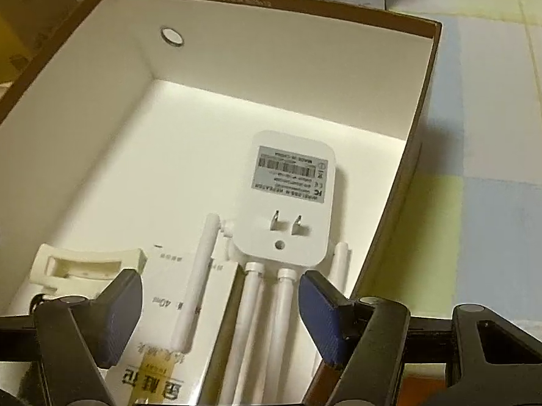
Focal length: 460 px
How wide is the repeater at (286, 200), for grasping purposes?
A: 5.6 centimeters B: 11.1 centimeters
-> A: 5.6 centimeters
